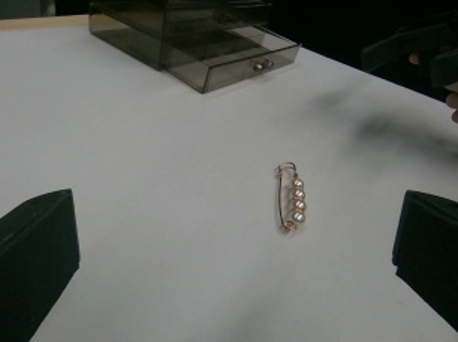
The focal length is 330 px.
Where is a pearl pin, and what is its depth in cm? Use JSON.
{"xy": [292, 199], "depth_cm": 24.4}
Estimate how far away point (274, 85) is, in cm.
41.8
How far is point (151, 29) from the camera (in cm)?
35.9
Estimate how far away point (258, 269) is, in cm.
19.6
